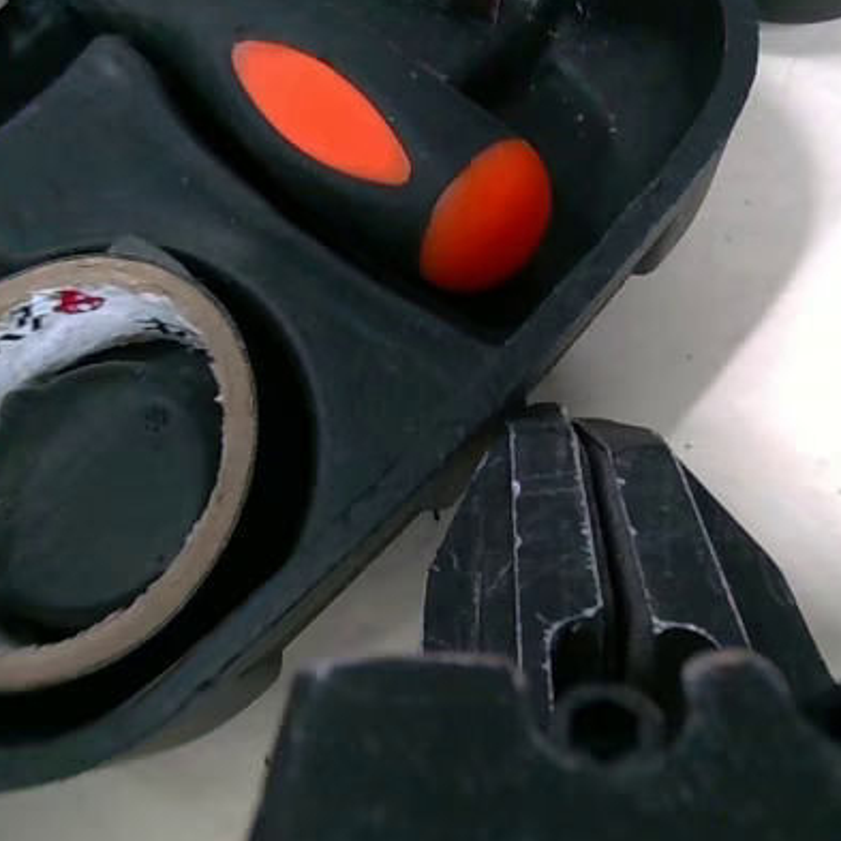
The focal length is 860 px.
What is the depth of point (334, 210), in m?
0.111
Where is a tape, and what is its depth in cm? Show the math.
Position in the image: (41, 461)
Endpoints: (50, 264), (50, 685)
Size in the image = 685 - 264 = 421 px
Physical size ~ 4.8 cm
Depth = focal length * physical size / size in the image = 860 * 4.8 / 421 = 9.8 cm
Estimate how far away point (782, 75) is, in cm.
13.6
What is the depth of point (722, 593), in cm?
6.9
